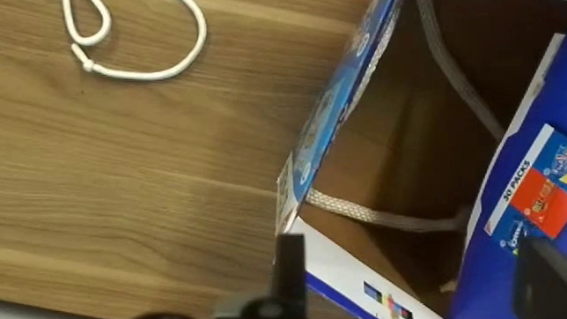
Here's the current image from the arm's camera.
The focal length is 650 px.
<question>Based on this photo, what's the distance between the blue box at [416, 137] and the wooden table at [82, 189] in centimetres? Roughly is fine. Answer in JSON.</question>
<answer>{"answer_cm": 32}</answer>
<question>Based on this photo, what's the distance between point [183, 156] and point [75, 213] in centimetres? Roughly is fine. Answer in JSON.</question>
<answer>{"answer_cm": 12}</answer>
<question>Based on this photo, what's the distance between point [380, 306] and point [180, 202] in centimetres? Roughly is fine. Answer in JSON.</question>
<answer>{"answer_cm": 28}</answer>
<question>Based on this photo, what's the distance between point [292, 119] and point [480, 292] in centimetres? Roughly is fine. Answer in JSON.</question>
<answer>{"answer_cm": 25}</answer>
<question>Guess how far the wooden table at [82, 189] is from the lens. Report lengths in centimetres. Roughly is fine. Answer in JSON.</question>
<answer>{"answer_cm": 63}</answer>
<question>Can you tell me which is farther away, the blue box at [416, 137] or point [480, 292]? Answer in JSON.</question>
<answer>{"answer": "blue box at [416, 137]"}</answer>
